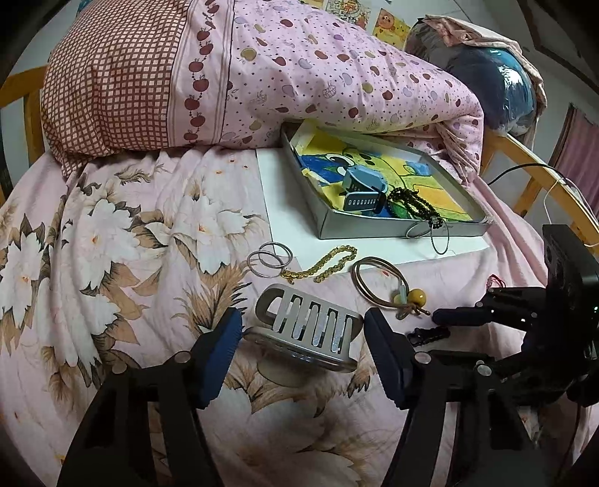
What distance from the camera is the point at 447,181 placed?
402 millimetres

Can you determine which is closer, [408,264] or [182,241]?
[182,241]

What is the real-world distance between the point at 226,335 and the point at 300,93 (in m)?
0.290

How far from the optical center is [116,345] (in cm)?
9.9

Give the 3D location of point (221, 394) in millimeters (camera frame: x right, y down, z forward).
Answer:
(-44, 80, 106)

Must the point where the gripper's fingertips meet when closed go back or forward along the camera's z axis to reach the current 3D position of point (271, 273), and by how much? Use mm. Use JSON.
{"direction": "forward", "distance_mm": 48}

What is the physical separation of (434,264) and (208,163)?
0.308 m

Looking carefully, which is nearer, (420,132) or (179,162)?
(179,162)

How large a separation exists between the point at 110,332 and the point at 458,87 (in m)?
0.633

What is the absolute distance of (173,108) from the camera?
20.1 cm

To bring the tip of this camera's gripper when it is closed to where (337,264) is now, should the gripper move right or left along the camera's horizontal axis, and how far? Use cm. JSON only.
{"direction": "right", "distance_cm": 3.3}

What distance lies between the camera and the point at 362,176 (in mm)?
261

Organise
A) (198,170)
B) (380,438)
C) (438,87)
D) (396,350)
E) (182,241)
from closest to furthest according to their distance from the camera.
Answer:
(396,350), (380,438), (182,241), (198,170), (438,87)

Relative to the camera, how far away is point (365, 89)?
27.1 cm

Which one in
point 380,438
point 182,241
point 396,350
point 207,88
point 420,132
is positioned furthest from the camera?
point 420,132

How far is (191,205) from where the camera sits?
0.192m

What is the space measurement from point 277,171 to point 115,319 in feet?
0.837

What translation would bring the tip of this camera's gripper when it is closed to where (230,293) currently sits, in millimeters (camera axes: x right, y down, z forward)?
(-50, -6, 26)

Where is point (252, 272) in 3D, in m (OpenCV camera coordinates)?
(-0.037, 0.015, 0.174)

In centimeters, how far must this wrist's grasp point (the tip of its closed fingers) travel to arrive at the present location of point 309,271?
6.3

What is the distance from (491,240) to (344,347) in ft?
1.353

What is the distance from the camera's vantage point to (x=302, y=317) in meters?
0.108

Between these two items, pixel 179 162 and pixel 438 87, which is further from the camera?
pixel 438 87

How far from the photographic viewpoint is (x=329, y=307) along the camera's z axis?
115 millimetres

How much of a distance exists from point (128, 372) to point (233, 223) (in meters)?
0.163

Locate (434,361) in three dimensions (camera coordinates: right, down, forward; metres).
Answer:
(0.051, 0.041, 0.069)

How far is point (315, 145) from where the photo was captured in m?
0.363
